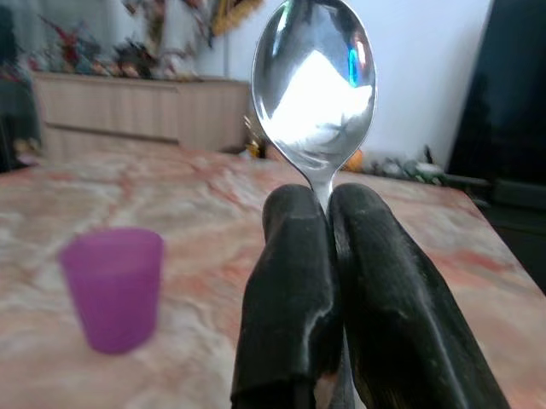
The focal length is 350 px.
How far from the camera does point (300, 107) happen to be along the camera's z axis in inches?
4.35

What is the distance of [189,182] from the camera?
2.224ft

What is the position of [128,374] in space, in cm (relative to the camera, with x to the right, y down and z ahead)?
(-10.8, 13.1, 25.2)

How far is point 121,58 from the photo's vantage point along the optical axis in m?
1.108

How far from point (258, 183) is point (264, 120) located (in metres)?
0.594

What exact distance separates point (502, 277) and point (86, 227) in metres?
0.550

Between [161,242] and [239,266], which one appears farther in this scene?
[239,266]

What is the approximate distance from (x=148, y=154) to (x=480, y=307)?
0.769 meters

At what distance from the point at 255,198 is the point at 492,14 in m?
1.040

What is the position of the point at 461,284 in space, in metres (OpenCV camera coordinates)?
(0.224, 0.103, 0.406)

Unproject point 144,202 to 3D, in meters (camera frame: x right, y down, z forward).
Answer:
(-0.212, 0.007, 0.561)

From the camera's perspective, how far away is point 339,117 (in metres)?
0.112

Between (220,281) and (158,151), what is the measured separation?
0.616 metres

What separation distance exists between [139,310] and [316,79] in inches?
8.77

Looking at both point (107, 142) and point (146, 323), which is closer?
point (146, 323)

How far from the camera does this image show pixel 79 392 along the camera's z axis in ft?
0.771

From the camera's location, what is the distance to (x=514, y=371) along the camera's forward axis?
0.284 m

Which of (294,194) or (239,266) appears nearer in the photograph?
(294,194)

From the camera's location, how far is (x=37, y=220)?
473 millimetres

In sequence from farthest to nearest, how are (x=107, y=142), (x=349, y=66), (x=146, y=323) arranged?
1. (x=107, y=142)
2. (x=146, y=323)
3. (x=349, y=66)

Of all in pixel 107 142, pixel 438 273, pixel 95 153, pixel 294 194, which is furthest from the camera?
pixel 107 142

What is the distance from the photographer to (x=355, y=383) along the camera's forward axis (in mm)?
70

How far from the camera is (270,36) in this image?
105 mm
